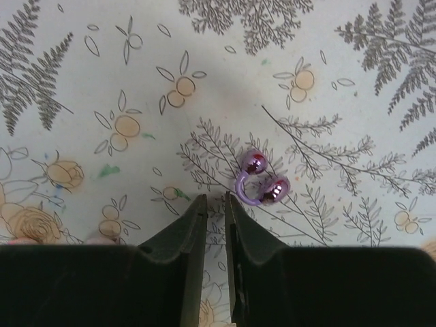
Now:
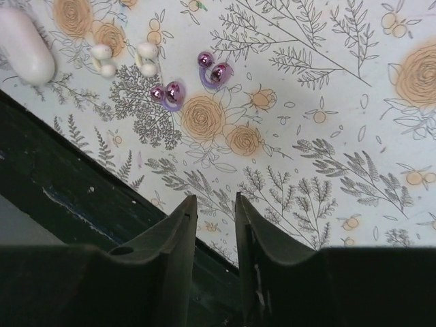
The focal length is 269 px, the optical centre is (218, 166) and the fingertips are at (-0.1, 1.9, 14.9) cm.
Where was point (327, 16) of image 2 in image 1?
[339, 211]
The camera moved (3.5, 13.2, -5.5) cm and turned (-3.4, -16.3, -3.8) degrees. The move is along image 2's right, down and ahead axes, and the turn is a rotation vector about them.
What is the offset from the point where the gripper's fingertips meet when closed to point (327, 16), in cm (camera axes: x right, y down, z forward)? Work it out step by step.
Same point in image 1: (339, 211)
Lens distortion: small
Corrected for the turn = (339, 211) rotated by (3.4, 16.3, 3.8) degrees = (442, 214)
Disparity in y = 214 - 16 = 198 px
Pixels from centre = 214 - 166 = 48 px
Depth = (focal length · move down - pixels from centre · move ahead) / disparity = (269 · 13.2 - 48 · (-5.5)) / 198 = (3550.8 - (-264)) / 198 = 3814.8 / 198 = 19.3 cm
Right of the camera ≈ 7.9 cm
Down from the camera ≈ -11.0 cm
From the fingertips = (right, down, depth) - fingertips = (7.9, -11.0, 19.3) - (-0.1, 1.9, 14.9) = (8.0, -12.9, 4.4) cm
Between the fingers? no
